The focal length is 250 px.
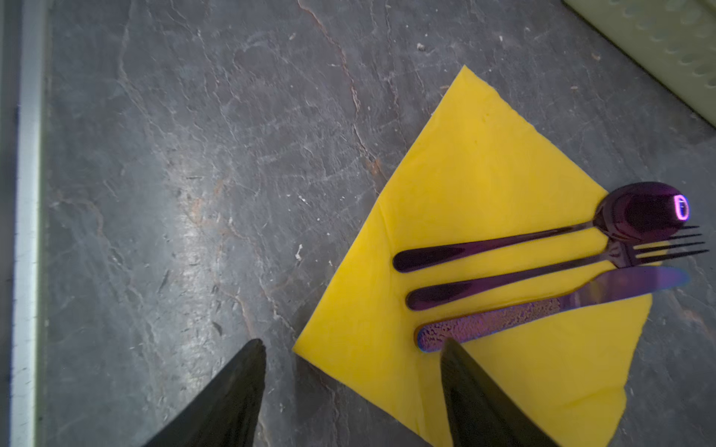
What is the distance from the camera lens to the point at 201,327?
0.125 meters

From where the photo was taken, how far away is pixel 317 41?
0.524ft

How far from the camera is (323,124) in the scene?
153mm

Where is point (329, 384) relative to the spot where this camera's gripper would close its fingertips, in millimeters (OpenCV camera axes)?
(-10, 34, 39)

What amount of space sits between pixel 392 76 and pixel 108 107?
16.2 cm

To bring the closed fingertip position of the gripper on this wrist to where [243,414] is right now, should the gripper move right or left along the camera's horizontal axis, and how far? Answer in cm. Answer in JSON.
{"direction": "left", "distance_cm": 3.4}

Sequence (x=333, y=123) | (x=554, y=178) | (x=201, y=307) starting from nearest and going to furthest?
(x=201, y=307) → (x=333, y=123) → (x=554, y=178)

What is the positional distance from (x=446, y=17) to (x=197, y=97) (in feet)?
0.583

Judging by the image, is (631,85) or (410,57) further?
(631,85)

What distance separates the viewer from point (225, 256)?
0.132m

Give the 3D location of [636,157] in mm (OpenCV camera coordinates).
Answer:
(229, -43, 201)

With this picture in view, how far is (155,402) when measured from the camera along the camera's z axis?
11.7 centimetres

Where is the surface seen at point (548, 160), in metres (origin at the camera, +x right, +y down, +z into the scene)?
(0.142, -0.036, 0.180)

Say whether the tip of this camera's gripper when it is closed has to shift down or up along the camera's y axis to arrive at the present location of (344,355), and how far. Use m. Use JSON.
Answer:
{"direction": "down", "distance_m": 0.021}

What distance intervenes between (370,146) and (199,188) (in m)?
0.099

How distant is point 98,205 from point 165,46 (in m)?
0.088

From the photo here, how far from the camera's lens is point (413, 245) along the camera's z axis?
15.1cm

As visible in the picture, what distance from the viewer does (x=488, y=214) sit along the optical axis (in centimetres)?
16.4

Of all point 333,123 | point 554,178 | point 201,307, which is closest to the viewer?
point 201,307

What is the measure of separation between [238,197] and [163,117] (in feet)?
0.185

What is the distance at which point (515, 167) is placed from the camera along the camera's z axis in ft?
0.569

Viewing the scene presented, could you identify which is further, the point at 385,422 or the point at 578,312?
the point at 578,312

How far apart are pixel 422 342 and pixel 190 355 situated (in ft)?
0.393

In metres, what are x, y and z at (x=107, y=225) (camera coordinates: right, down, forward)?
(-0.120, 0.005, 0.123)

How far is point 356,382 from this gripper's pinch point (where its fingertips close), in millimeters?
53

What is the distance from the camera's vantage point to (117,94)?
132 mm
